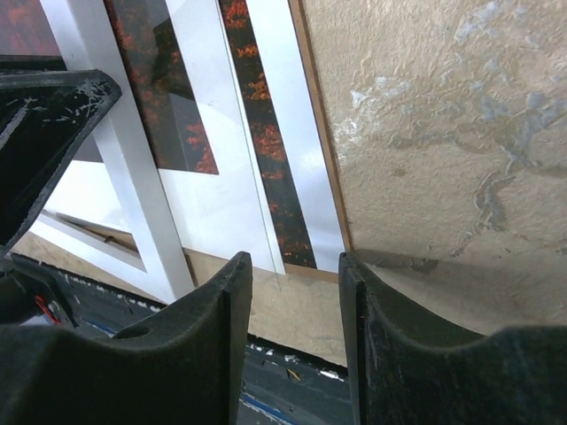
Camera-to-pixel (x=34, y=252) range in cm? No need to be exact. 45 cm
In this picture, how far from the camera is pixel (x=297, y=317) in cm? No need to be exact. 20 cm
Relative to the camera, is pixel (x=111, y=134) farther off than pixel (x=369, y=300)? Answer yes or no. Yes
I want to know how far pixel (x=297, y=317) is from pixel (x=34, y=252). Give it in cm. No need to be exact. 38 cm
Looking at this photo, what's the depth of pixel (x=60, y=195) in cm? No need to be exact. 30 cm
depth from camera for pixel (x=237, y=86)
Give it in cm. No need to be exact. 14 cm
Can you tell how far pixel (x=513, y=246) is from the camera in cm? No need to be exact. 11 cm
